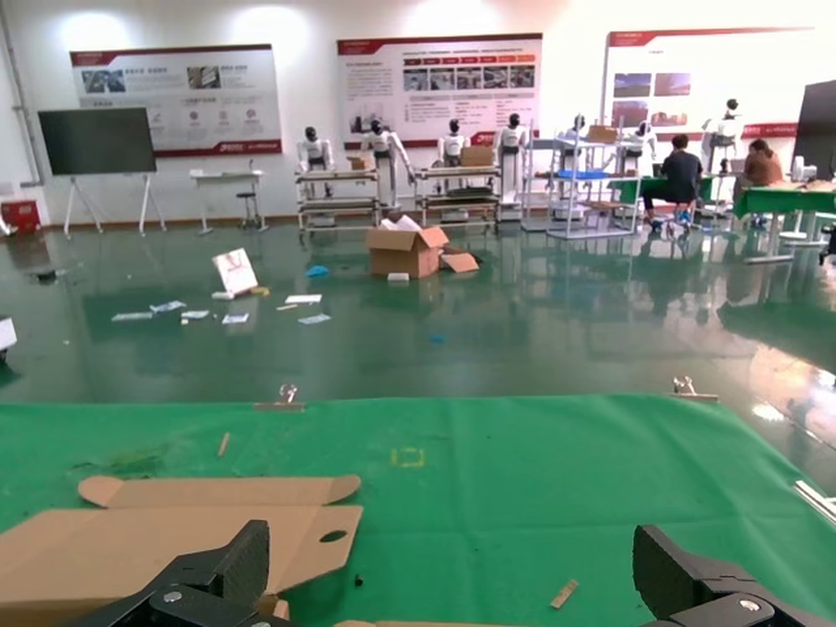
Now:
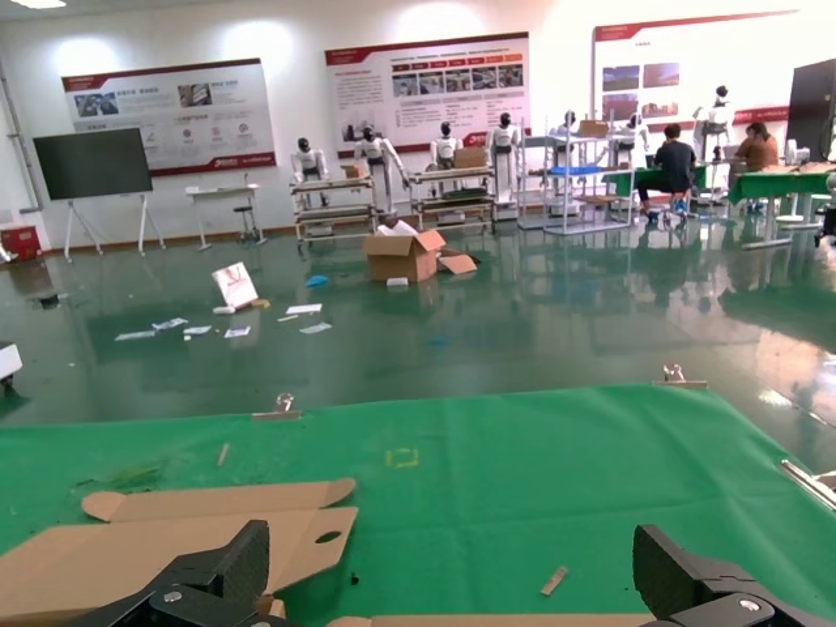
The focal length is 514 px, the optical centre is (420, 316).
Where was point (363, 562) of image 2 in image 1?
[368, 564]
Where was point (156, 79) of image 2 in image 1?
[165, 59]
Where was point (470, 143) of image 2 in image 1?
[478, 141]
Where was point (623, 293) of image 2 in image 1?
[622, 300]
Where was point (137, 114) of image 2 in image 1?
[145, 93]
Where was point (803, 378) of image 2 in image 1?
[800, 395]
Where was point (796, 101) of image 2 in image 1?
[805, 118]
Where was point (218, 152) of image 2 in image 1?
[224, 136]
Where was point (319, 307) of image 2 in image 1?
[318, 298]
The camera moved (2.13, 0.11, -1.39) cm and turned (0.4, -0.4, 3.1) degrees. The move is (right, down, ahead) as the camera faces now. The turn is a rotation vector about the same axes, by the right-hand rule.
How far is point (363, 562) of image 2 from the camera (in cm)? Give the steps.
In image 1: (368, 564)
Lens distortion: small
Without the rotation = (368, 564) rotated by (-0.4, 0.4, -3.1) degrees = (385, 571)
Shift in x = 385 - 363 = 22 px
Pixels from centre = 385 - 420 = -35 px
Depth = (focal length * move right - pixels from centre * move ahead) / shift = (514 * 2.13 - (-35) * (-1.39)) / 22 = (1094.82 - 48.65) / 22 = 1046.17 / 22 = 47.6 cm
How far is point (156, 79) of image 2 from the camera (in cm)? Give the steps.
In image 1: (165, 59)
Lens distortion: small
Without the rotation = (165, 59) rotated by (-0.4, 0.4, -3.1) degrees = (157, 78)
Shift in x = 157 - 156 = 1 px, too small to triangulate
Depth by eye ≈ 589.3 cm
